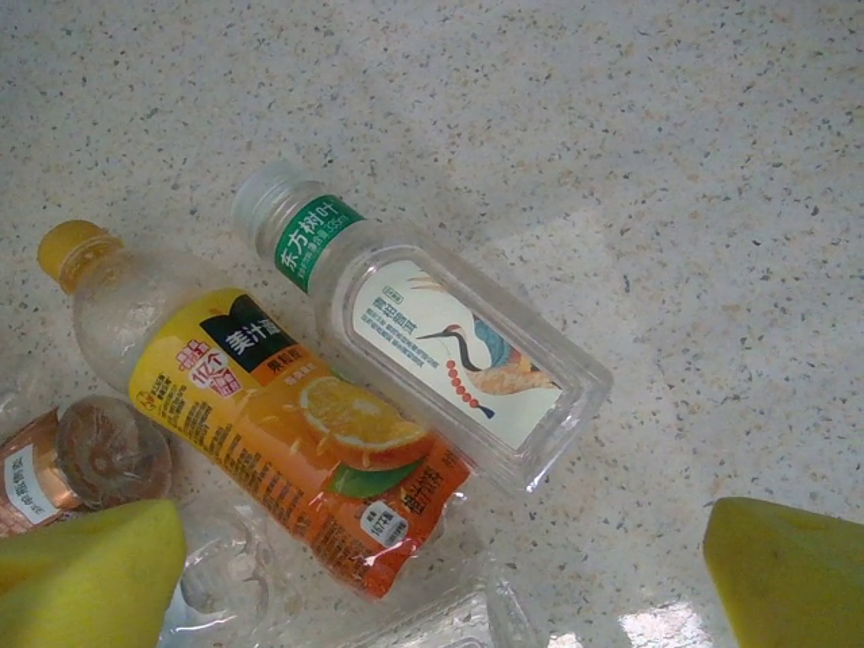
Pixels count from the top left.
Relative to the gripper's fingertips, the yellow cap near <64, 246> is positioned 0.157 metres left, 0.006 metres up and 0.143 metres forward.
Relative to the end effector, the orange juice bottle near <358, 479> falls on the left.
The gap from the gripper tips to the bird-labelled bottle near <415, 323> is around 0.098 metres.
Only counting the approach direction, the orange juice bottle near <358, 479> is forward of the fingertip plane by 0.068 metres.
